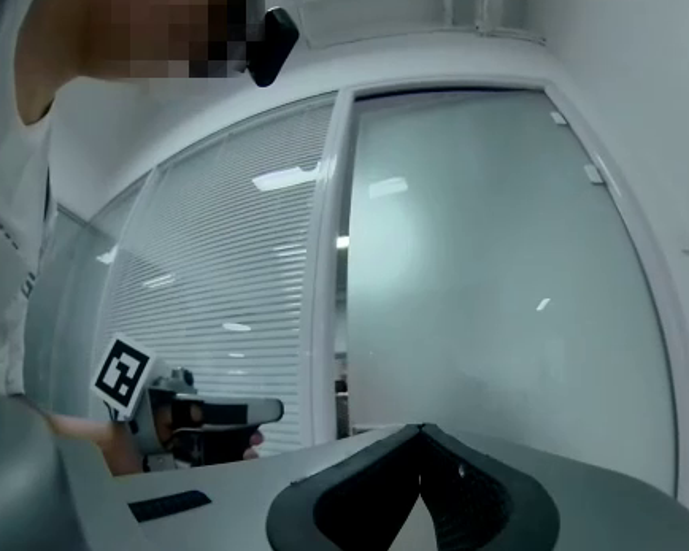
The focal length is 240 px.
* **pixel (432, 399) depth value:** 459 millimeters
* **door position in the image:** (488, 321)
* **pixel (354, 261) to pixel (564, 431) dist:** 690 millimeters
